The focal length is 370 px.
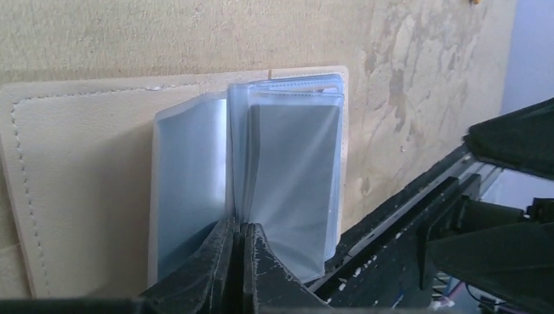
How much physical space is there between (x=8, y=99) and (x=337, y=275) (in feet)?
0.705

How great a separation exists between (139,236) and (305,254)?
87mm

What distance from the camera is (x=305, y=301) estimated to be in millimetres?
74

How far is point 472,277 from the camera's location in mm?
168

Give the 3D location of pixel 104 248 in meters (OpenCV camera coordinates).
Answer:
(-0.054, 0.029, 0.111)

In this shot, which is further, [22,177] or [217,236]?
[217,236]

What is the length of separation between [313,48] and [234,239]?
0.106 meters

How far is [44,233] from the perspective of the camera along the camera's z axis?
9.7 cm

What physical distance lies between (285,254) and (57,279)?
0.320 feet

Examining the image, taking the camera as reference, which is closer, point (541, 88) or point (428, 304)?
point (428, 304)

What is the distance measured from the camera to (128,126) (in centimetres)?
11.2

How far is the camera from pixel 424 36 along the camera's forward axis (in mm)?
291

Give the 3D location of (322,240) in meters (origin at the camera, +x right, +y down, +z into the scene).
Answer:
(0.023, 0.042, 0.185)

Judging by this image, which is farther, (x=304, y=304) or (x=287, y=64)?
(x=287, y=64)

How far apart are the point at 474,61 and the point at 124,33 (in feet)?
1.350

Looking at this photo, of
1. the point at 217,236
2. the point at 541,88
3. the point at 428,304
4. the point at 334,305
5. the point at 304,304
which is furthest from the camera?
the point at 541,88

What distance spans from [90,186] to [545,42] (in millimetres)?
668

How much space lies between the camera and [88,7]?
0.098 meters

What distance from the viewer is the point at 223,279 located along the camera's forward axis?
0.283ft

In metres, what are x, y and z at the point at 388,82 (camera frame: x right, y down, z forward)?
(0.076, -0.050, 0.254)

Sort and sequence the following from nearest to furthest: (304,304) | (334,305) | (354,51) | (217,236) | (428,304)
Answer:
(304,304) < (217,236) < (354,51) < (334,305) < (428,304)

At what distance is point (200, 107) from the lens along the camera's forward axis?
125mm

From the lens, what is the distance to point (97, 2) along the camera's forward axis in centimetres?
10.0
